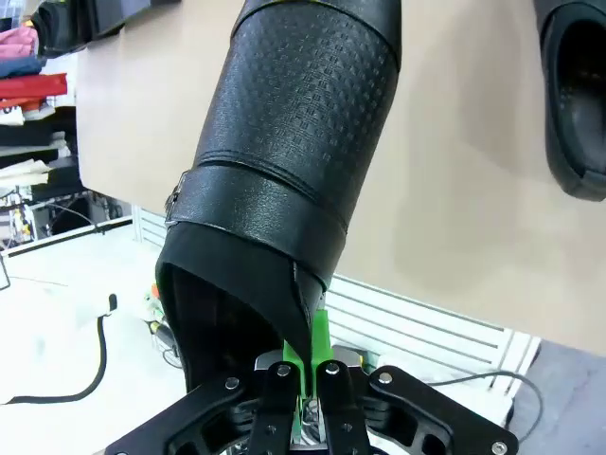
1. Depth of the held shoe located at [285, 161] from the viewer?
105 millimetres
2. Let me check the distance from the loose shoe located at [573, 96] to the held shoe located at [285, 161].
247 millimetres
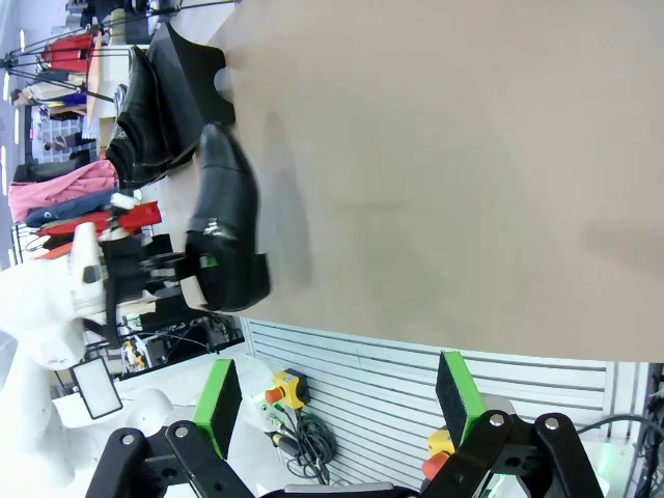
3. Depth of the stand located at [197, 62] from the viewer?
592 millimetres
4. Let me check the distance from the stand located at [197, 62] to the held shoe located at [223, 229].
348 millimetres
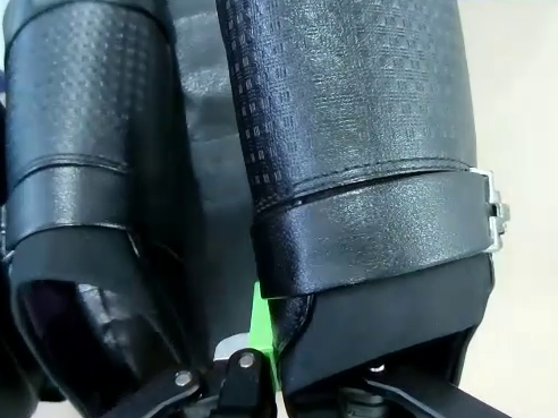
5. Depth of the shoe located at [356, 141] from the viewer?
83 millimetres
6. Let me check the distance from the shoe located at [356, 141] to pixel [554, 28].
367 millimetres
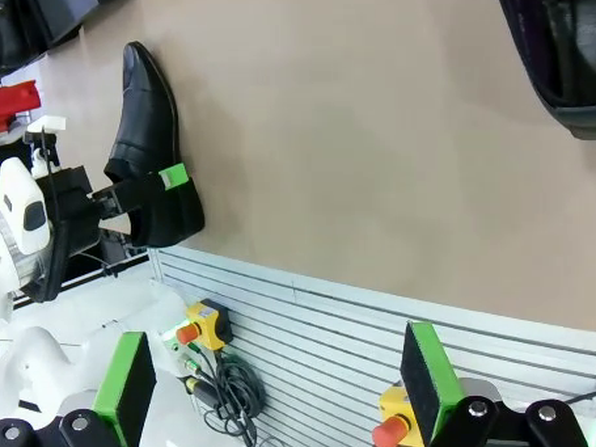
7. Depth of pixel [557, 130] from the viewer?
280 millimetres
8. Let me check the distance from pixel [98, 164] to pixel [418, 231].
665 millimetres
